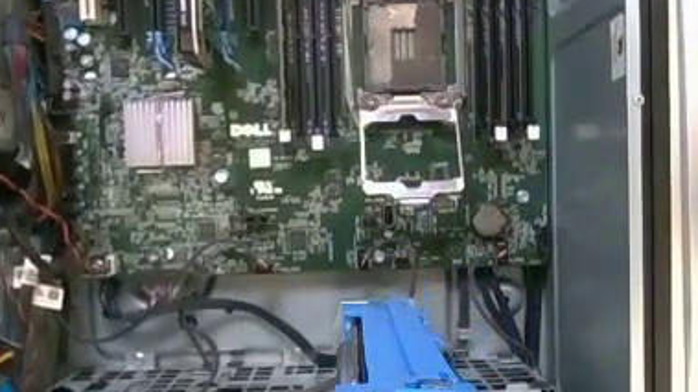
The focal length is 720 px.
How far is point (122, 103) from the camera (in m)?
0.463
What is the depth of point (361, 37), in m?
0.461
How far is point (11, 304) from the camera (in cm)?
41.3
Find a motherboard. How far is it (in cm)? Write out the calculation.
Position in the image: (315, 45)
Edges: (59, 40), (543, 32)
Apparent size = √((543 − 59)² + (40 − 32)²) = 484 px
Physical size ≈ 31.0 cm
Distance = focal length × physical size ÷ apparent size = 720 × 31.0 ÷ 484 = 46.1 cm
